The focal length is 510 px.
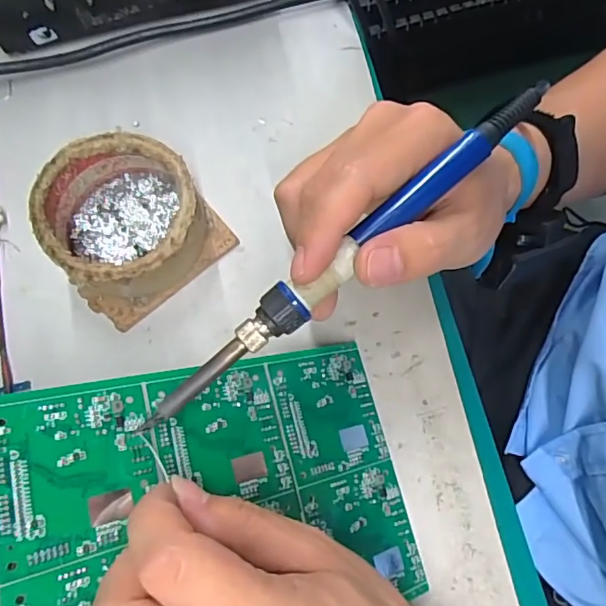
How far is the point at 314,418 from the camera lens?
256mm

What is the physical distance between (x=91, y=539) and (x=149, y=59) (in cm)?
28.4

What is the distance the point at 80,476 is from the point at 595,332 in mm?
342

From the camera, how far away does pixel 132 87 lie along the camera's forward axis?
32.8cm

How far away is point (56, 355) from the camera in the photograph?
29.1 cm

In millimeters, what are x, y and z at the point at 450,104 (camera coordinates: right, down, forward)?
(188, -253, 655)

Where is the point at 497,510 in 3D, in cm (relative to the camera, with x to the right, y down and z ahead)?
(10.3, 10.9, 27.1)

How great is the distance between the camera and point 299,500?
237mm

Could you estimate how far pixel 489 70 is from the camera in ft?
2.09

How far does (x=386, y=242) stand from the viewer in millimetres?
198

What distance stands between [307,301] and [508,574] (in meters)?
0.18

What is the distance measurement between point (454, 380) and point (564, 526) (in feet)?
0.78

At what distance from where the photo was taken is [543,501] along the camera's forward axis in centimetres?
42.7

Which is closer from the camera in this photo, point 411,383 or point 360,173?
point 360,173

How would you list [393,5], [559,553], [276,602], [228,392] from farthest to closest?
[393,5]
[559,553]
[228,392]
[276,602]

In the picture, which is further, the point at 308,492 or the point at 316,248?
the point at 308,492

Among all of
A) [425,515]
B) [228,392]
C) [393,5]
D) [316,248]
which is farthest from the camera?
[393,5]

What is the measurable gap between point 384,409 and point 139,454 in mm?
133

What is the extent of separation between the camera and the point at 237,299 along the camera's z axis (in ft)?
0.98

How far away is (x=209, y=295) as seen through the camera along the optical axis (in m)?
0.30

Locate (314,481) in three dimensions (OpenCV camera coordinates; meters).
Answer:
(0.006, 0.085, 0.244)

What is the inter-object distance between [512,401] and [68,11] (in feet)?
1.43

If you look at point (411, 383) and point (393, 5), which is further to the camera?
point (393, 5)
